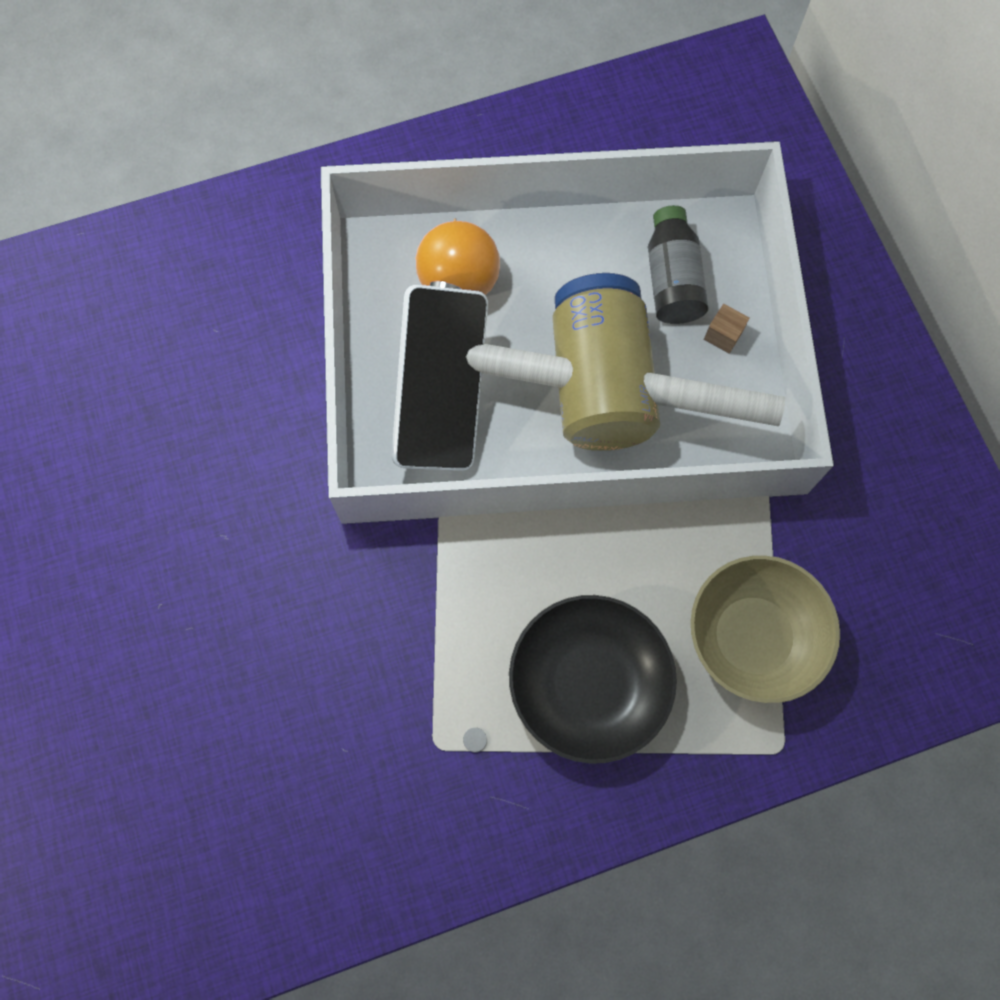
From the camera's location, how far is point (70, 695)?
89.3 centimetres

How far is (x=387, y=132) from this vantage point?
105.1cm

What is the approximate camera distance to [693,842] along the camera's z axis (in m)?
1.53

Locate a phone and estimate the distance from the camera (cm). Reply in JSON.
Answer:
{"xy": [438, 378], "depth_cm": 90.7}

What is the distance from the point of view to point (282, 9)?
1.94m

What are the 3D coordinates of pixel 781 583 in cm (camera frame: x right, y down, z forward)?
(23.1, 6.9, 90.5)

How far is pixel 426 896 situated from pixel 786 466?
0.44 m

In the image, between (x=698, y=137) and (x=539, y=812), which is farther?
(x=698, y=137)

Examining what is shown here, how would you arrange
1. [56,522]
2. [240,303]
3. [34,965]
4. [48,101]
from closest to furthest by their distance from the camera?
1. [34,965]
2. [56,522]
3. [240,303]
4. [48,101]

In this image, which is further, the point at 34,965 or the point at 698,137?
the point at 698,137

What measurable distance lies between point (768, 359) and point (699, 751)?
0.35 m

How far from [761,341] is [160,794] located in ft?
2.09

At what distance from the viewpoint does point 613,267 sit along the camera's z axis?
3.304ft

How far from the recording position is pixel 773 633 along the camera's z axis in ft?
2.97

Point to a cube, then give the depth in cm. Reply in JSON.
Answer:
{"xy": [726, 328], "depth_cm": 96.1}

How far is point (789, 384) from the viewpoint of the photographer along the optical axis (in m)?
0.96

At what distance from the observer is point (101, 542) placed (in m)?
0.93

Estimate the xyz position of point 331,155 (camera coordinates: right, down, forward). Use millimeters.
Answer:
(-160, -326, 1044)

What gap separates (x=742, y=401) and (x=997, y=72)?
1.089ft
